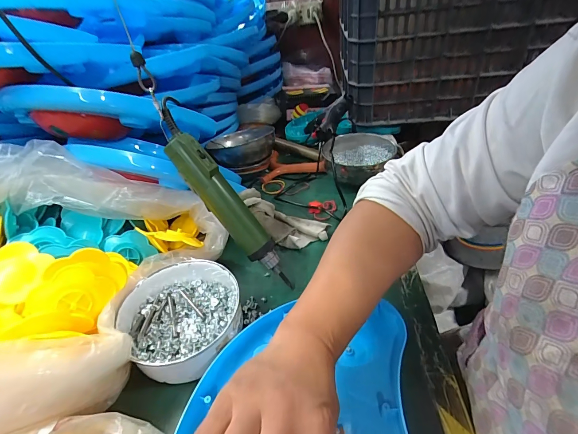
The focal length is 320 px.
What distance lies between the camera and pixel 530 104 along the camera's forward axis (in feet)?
0.750

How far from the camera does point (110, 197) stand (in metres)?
0.433

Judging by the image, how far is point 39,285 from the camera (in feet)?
1.102

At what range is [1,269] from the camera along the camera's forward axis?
0.347 m

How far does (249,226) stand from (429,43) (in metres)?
0.486

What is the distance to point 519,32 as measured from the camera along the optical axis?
1.827 ft

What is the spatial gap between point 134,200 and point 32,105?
6.52 inches

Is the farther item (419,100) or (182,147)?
(419,100)

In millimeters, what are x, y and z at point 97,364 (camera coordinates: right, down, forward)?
(-172, 132, 287)

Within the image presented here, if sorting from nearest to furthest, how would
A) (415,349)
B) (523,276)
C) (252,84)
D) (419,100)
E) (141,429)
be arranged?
(523,276)
(141,429)
(415,349)
(419,100)
(252,84)

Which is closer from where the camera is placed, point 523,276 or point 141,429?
point 523,276

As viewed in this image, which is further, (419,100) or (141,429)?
(419,100)

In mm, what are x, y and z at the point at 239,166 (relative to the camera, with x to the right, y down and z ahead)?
(-100, -102, 645)

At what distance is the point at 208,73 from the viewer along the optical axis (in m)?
0.636

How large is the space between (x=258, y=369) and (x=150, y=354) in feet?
0.672

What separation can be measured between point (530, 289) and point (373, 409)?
6.72 inches

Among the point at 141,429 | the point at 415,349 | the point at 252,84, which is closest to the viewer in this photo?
the point at 141,429

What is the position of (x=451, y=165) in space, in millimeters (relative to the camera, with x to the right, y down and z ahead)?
(144, -45, 284)

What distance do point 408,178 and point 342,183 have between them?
0.282 meters

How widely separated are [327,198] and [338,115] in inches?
7.60

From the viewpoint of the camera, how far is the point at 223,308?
1.339 feet

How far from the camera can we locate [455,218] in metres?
0.305

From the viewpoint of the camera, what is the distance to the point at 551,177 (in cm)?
20.8
